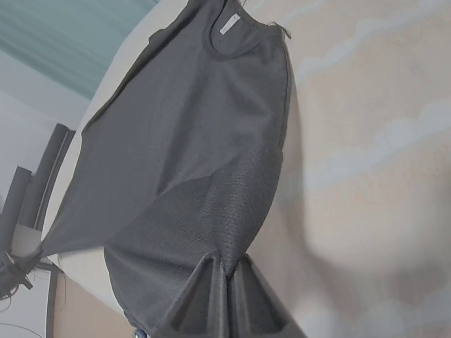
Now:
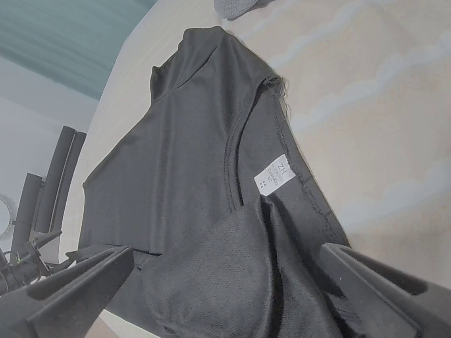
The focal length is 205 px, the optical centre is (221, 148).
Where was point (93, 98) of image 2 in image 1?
[87, 98]
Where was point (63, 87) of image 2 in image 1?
[59, 85]
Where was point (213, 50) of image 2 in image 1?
[203, 15]
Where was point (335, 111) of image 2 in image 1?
[289, 22]
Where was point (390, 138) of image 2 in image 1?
[329, 24]
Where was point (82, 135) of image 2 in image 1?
[73, 133]
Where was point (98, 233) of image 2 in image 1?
[84, 192]
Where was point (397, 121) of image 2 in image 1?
[333, 15]
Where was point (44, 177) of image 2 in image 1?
[33, 172]
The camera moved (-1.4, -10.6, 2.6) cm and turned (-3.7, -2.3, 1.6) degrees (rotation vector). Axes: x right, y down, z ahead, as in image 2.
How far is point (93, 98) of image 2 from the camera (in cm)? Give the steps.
In image 1: (87, 98)
Lens distortion: too large to triangulate
Depth: about 231.7 cm
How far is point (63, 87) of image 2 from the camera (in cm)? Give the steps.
In image 1: (59, 85)
Lens distortion: too large to triangulate
Depth: about 199.3 cm
